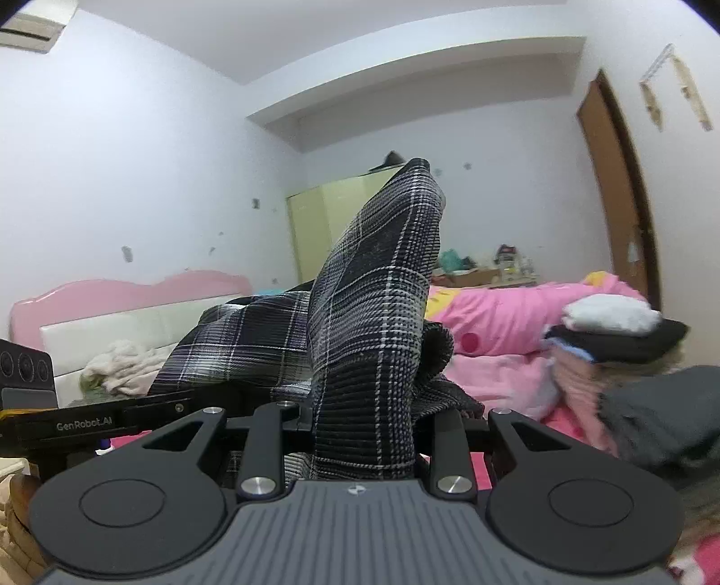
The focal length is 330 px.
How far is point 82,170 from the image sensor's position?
3.628ft

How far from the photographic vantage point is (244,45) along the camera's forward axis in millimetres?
1828

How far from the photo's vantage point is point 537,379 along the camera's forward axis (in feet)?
2.24

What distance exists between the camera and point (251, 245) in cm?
217.9

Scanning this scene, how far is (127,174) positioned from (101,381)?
3.468ft

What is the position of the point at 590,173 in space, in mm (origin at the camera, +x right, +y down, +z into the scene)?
(1737, -1062, 1928)

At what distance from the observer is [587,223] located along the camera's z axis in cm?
199.3

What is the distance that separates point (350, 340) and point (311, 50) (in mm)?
2926

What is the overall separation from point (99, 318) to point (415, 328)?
154.5 cm

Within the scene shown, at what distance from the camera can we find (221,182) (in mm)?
1967

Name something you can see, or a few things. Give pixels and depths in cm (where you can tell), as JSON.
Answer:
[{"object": "dark grey garment", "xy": [661, 418]}, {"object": "plaid garment", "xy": [373, 306], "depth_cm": 8.6}, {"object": "pink headboard", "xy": [126, 292], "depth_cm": 131.3}]

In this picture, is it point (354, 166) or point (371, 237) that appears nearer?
point (371, 237)

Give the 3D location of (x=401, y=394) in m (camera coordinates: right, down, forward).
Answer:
(0.010, 0.018, 0.078)

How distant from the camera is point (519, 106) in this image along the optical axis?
2092 mm

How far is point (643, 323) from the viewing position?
1.472 ft

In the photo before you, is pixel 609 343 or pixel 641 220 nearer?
pixel 609 343

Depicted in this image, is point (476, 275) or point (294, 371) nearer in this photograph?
point (294, 371)

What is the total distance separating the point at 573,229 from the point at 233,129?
8.451 ft
